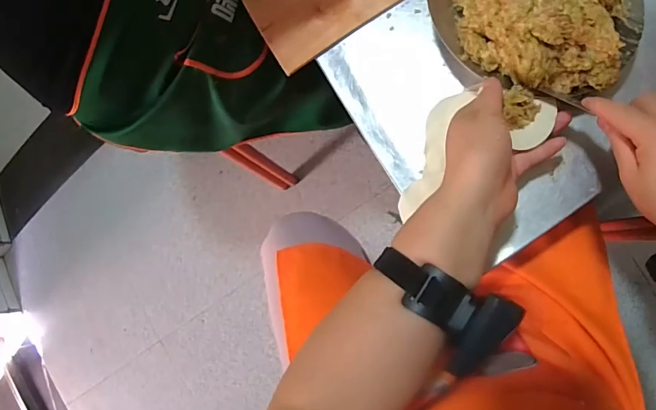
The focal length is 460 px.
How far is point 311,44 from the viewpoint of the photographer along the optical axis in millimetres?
475

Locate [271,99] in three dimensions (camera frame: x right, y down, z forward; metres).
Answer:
(-0.078, -0.136, 0.597)

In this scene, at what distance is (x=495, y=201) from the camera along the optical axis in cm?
32.8

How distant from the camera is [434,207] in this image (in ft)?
1.083

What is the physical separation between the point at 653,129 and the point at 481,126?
5.44 inches

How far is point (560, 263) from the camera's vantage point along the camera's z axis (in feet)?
1.593

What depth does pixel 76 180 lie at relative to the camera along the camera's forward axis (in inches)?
51.51

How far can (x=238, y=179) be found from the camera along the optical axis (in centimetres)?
117.4

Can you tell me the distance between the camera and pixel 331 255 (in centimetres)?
66.3

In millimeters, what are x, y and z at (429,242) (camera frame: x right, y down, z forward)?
(72, 27, 323)

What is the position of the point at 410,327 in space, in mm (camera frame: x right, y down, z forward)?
(54, 85, 307)

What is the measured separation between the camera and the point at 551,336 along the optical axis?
0.445 m

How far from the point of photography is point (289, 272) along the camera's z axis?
640 mm
